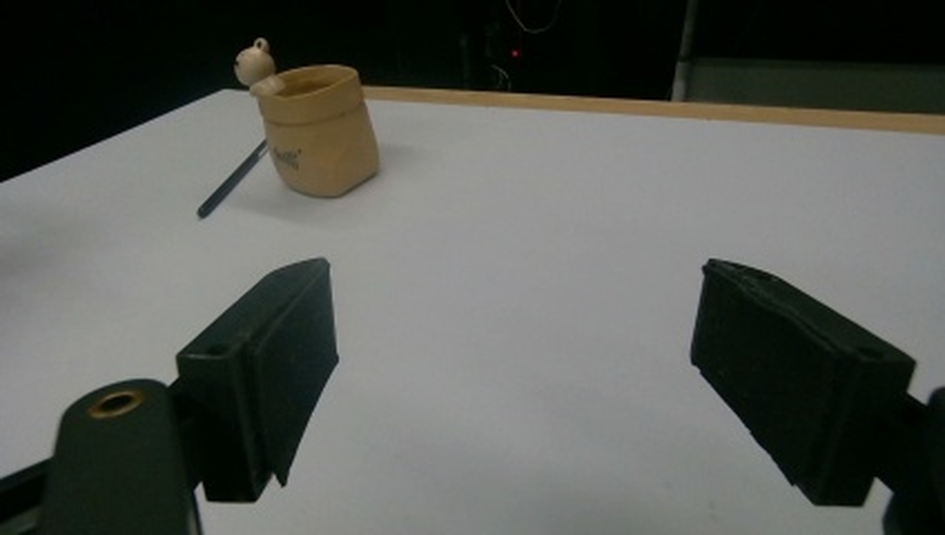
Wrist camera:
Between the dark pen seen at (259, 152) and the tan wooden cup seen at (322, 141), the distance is 15 centimeters.
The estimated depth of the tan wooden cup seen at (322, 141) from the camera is 33 centimeters.
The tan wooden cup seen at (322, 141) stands 8 centimeters high.
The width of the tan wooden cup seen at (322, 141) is 7 centimeters.
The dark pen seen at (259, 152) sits 44 centimeters from the camera.
